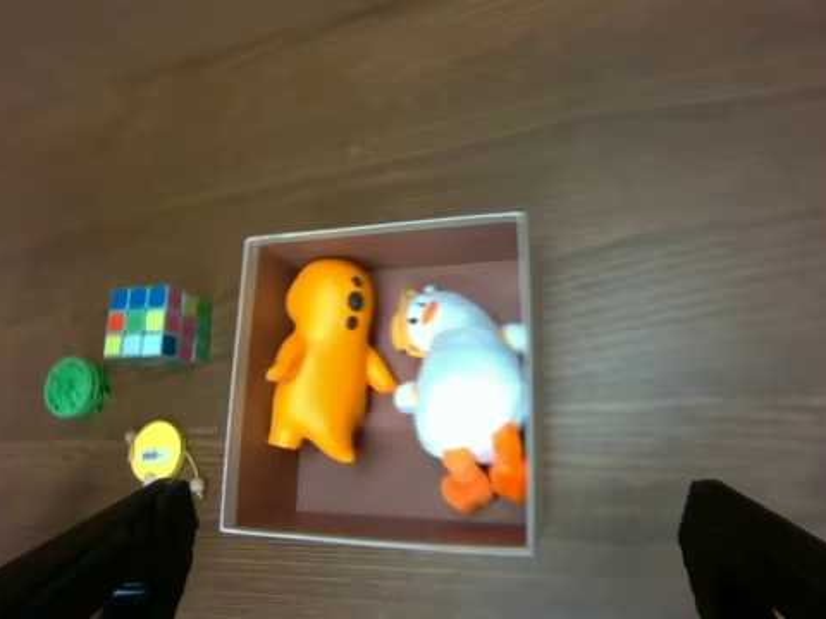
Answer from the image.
(1) What is the separation between the fingertips and the coloured puzzle cube seen at (160,318)? A rough figure will do. Don't use digits.
Solution: Forty centimetres.
